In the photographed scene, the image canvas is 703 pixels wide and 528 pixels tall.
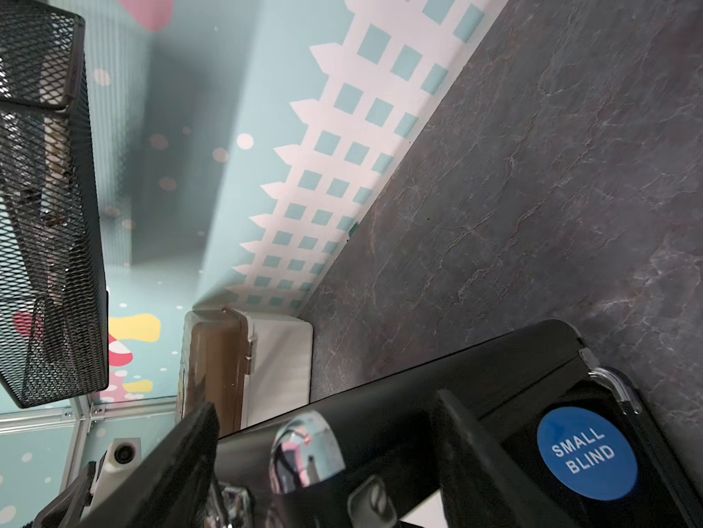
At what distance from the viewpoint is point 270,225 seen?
48.3 cm

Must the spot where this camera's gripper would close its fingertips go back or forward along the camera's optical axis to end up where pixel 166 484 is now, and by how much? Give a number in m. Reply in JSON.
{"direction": "back", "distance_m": 0.027}

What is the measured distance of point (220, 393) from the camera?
0.465 metres

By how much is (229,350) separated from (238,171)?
26.8 cm

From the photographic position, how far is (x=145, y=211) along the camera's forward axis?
391 mm

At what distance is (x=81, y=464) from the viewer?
65.8 cm

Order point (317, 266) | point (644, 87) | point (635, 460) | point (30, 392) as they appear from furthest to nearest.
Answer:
point (317, 266) → point (30, 392) → point (644, 87) → point (635, 460)

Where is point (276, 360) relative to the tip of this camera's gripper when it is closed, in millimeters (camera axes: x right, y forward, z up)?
(-124, 410, -107)

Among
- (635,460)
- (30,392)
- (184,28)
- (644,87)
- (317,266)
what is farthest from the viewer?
(317,266)

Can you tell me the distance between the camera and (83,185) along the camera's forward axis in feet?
0.597

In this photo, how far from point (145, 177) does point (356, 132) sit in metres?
0.288

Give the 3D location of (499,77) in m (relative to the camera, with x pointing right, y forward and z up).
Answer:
(0.144, 0.305, 0.172)

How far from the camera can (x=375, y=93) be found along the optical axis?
0.377m

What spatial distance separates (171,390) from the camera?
2.645 feet

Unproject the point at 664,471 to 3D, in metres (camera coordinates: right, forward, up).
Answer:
(0.170, 0.185, -0.106)

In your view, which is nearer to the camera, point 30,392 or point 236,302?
point 30,392

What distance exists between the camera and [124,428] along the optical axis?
29.64 inches

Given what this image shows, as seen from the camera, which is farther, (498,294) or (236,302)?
(236,302)

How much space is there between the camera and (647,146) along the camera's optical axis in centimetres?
21.8

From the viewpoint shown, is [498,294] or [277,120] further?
[277,120]

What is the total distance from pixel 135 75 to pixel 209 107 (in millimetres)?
75

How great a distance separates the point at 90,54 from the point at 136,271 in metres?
0.315

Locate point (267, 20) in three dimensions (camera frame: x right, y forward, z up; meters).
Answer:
(-0.085, 0.283, 0.229)

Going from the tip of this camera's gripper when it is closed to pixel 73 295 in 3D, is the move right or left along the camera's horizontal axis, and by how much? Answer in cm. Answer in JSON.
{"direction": "left", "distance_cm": 23.6}

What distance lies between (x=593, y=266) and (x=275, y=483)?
25.6 cm

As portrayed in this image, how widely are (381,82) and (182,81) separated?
0.761ft

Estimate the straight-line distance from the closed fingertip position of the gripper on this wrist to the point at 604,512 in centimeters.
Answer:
21.5
